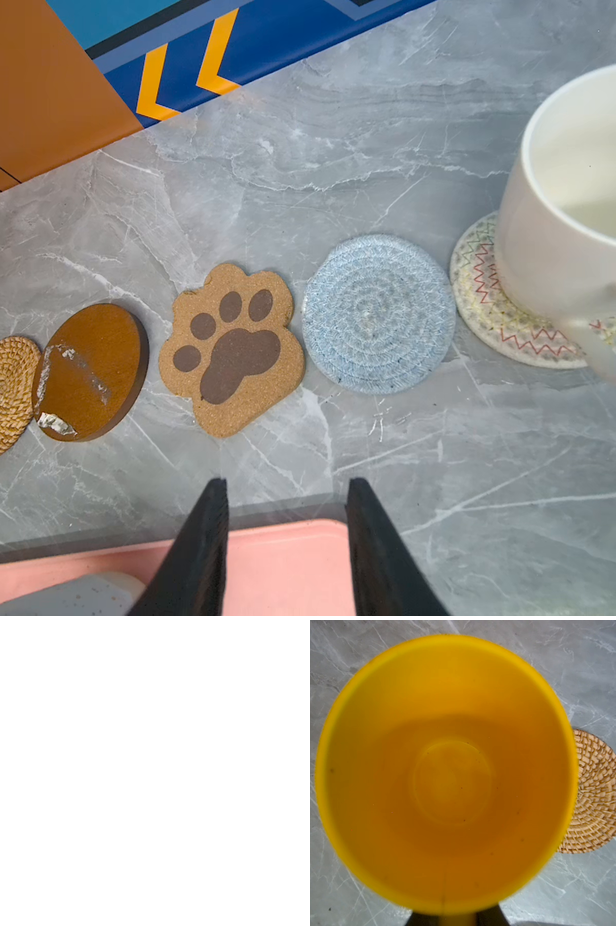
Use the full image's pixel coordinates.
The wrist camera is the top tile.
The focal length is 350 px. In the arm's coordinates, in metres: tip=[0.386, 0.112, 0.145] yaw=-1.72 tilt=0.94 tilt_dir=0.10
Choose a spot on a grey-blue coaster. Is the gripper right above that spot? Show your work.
Grey-blue coaster: pixel (378, 314)
Going straight down, the gripper lands at: (358, 480)
Error right in the picture ≈ 0.023 m
Error up in the picture ≈ 0.096 m
Picture right, in the arm's axes = (cos(yaw), sin(yaw)) = (cos(-1.72), sin(-1.72)) = (-0.149, -0.989)
Picture up, in the arm's axes = (-sin(yaw), cos(yaw)) = (0.989, -0.149)
Move = error right × picture right + error up × picture up = 0.023 × (-0.149, -0.989) + 0.096 × (0.989, -0.149) = (0.092, -0.037) m
Goal = tip + move = (0.386, 0.112) + (0.092, -0.037) = (0.478, 0.075) m
Length of the move = √(0.092² + (-0.037)²) = 0.099 m
Lined up (within 0.02 m)? 0.099 ≥ 0.02, so no
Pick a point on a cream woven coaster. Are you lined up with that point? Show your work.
Cream woven coaster: pixel (483, 298)
Going straight down, the gripper lands at: (358, 480)
Error right in the picture ≈ 0.088 m
Error up in the picture ≈ 0.098 m
Picture right, in the arm's axes = (cos(yaw), sin(yaw)) = (cos(-1.72), sin(-1.72)) = (-0.149, -0.989)
Picture up, in the arm's axes = (-sin(yaw), cos(yaw)) = (0.989, -0.149)
Move = error right × picture right + error up × picture up = 0.088 × (-0.149, -0.989) + 0.098 × (0.989, -0.149) = (0.084, -0.102) m
Goal = tip + move = (0.386, 0.112) + (0.084, -0.102) = (0.470, 0.010) m
Length of the move = √(0.084² + (-0.102)²) = 0.132 m
Lined up (within 0.02 m)? 0.132 ≥ 0.02, so no
